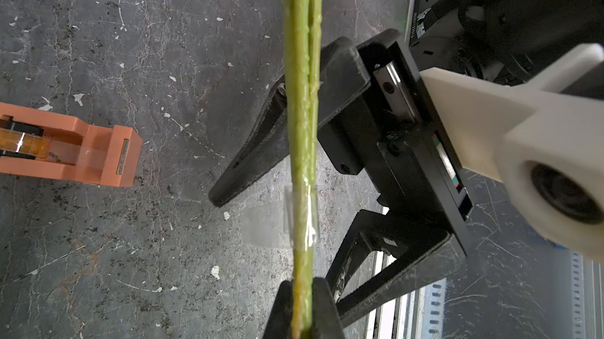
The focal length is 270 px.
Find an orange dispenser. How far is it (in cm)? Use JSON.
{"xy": [65, 155], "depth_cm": 19.8}
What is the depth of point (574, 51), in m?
0.080
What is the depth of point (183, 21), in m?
0.290
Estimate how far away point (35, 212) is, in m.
0.222
